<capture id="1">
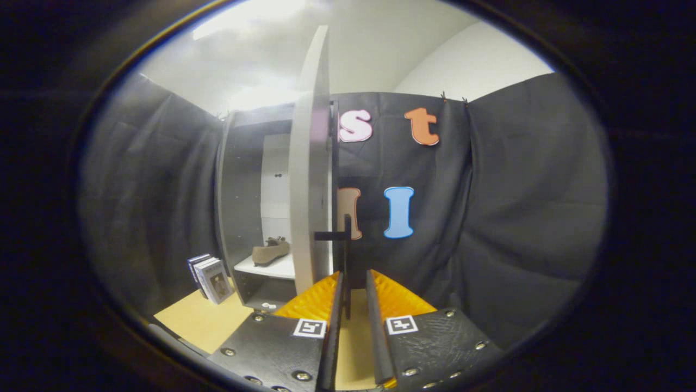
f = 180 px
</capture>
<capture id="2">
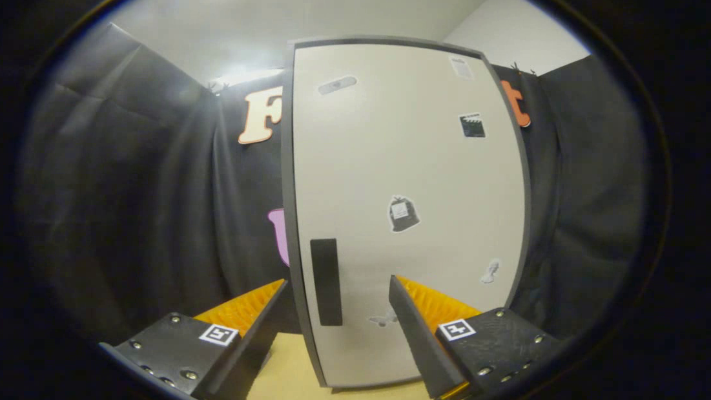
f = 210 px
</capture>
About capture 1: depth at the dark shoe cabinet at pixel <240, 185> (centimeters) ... 55
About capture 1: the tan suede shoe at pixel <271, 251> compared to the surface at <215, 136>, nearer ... tan suede shoe at pixel <271, 251>
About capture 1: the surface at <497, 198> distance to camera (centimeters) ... 62
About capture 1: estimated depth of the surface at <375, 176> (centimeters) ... 85
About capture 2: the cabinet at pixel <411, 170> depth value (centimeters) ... 25
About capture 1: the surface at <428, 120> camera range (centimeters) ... 79
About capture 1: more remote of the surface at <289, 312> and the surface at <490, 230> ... surface at <490, 230>
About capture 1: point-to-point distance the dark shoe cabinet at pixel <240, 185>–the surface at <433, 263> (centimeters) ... 103
